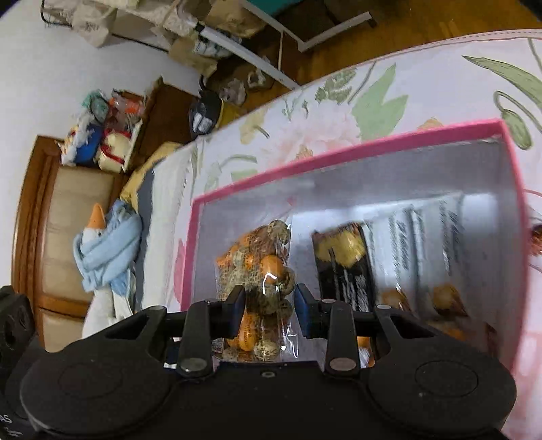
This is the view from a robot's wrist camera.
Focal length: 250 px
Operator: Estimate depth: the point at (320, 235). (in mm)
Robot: Approx. 254 mm.
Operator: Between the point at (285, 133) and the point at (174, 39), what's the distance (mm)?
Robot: Approx. 1492 mm.
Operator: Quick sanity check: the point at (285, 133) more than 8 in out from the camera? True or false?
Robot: True.
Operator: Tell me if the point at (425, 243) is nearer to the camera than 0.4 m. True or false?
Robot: True.
